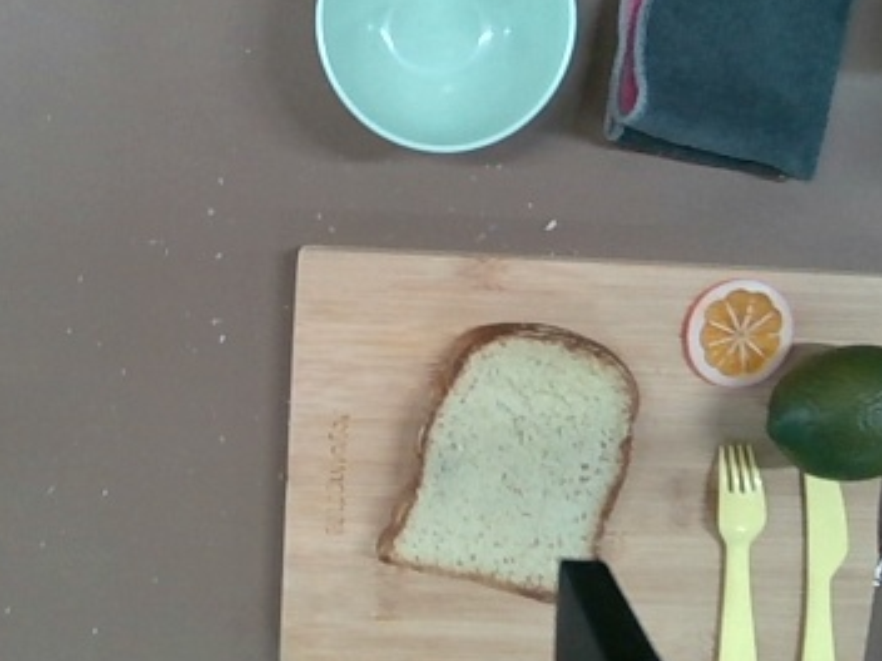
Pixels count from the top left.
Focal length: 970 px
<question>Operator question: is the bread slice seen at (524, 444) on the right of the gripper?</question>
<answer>Yes</answer>
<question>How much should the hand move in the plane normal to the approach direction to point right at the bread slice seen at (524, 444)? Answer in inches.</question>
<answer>To center the bread slice seen at (524, 444) on the tool axis, the gripper moves 4.2 in right and 3.6 in down.</answer>
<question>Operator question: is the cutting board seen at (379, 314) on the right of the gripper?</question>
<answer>Yes</answer>
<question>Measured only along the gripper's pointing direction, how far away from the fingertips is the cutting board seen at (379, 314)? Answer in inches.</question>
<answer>The fingertips would draw level with the cutting board seen at (379, 314) after a forward move of 13.4 in.</answer>
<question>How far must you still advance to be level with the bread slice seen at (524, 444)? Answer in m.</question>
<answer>The forward distance from the fingertips along the gripper's axis to the bread slice seen at (524, 444) is 0.329 m.</answer>
